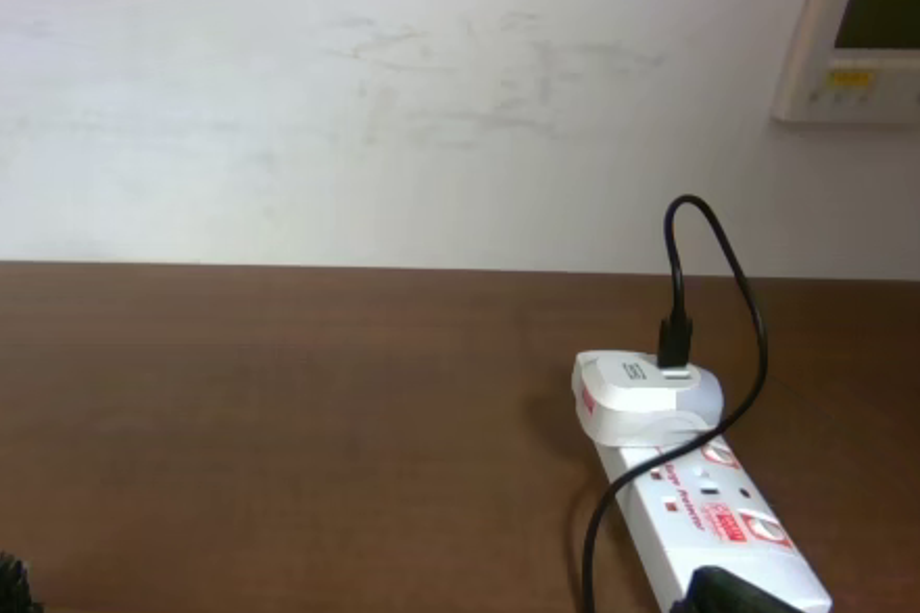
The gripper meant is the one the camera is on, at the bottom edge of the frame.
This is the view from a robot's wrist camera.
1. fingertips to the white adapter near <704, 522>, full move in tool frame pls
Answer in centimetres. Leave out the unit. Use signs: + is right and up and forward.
(16, -13, 18)
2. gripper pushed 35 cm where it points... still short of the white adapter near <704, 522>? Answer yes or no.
no
